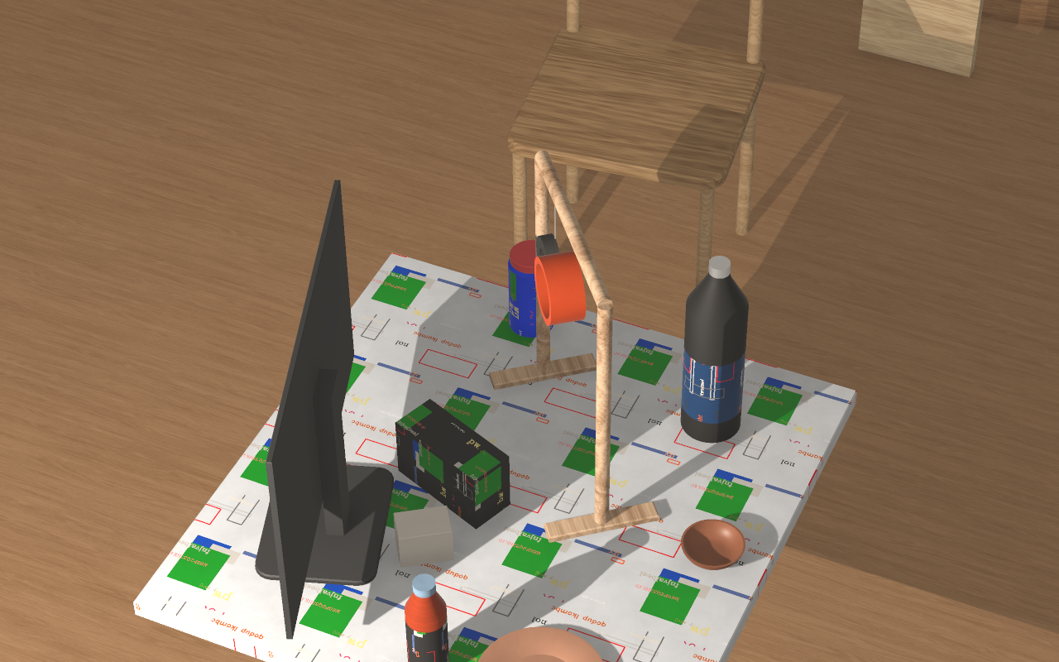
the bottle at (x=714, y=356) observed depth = 346 centimetres
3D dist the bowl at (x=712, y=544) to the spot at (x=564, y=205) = 52 centimetres
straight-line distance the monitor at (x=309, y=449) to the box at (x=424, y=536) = 22 centimetres
